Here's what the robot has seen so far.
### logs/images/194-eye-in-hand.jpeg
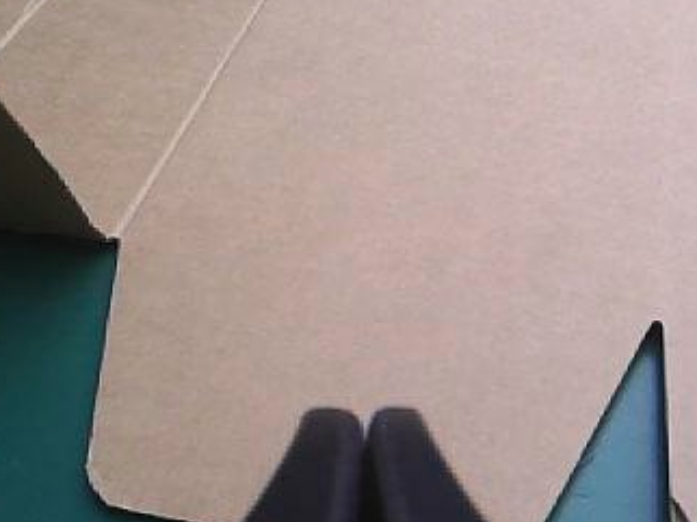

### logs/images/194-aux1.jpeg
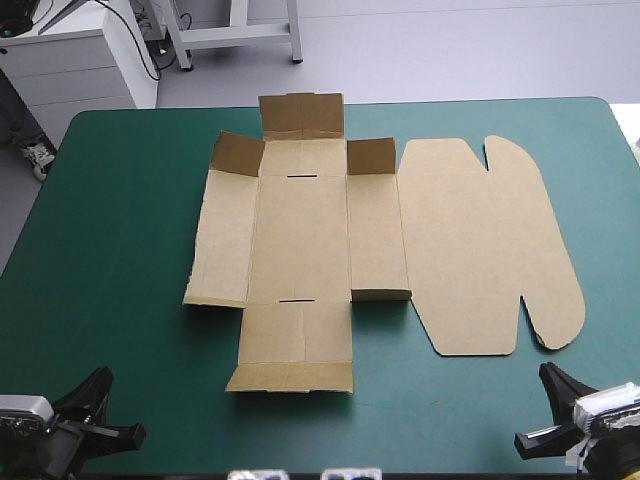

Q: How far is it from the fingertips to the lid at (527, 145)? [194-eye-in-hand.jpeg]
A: 29.8 centimetres.
